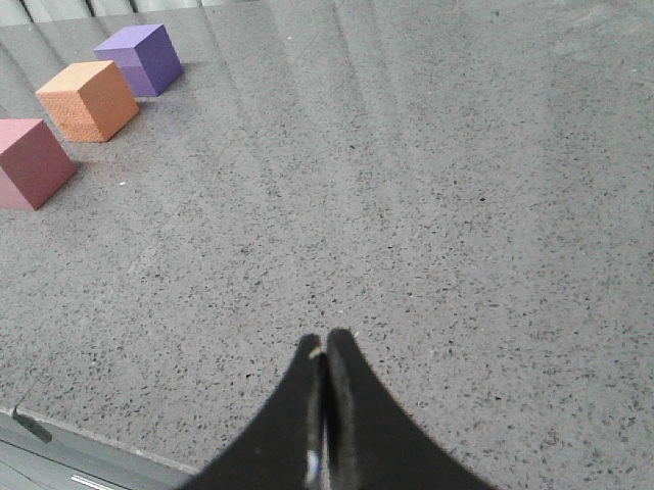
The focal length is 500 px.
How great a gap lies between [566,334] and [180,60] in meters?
0.564

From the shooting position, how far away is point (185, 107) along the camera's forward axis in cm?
54.7

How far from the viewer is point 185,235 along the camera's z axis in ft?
1.269

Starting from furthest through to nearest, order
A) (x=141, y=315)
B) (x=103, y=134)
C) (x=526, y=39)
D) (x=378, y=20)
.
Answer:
(x=378, y=20), (x=103, y=134), (x=526, y=39), (x=141, y=315)

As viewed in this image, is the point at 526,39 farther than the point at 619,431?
Yes

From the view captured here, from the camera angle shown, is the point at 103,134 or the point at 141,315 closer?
the point at 141,315

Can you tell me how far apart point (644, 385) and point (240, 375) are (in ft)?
0.657

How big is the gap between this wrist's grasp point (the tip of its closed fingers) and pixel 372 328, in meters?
0.173

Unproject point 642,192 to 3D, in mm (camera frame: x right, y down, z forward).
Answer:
(198, -25, 316)

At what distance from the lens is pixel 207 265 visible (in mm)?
355

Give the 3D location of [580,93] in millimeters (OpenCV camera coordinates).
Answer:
(206, -112, 406)

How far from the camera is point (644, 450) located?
0.212 m

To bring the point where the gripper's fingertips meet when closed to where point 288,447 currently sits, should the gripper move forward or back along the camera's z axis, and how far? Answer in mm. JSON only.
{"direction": "back", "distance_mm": 46}

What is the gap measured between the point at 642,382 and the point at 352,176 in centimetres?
23.3

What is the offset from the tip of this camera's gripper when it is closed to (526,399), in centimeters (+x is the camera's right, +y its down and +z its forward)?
(9.3, 4.7, 12.2)

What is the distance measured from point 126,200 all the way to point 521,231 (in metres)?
0.321

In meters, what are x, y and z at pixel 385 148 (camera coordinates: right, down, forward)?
(0.051, -0.069, 0.411)

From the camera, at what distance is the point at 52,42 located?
82.8 cm

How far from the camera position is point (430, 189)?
36.2cm

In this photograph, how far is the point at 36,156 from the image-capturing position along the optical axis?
45.3cm

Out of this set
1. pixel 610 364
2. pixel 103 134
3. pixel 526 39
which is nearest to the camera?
pixel 610 364

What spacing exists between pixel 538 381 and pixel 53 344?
0.966 ft

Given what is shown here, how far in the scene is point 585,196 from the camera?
1.064 feet

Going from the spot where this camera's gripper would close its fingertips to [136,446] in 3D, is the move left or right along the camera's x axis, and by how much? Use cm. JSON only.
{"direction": "left", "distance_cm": 10.1}

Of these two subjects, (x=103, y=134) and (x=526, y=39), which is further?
(x=103, y=134)

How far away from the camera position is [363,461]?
6.6cm

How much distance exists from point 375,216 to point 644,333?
0.171 metres
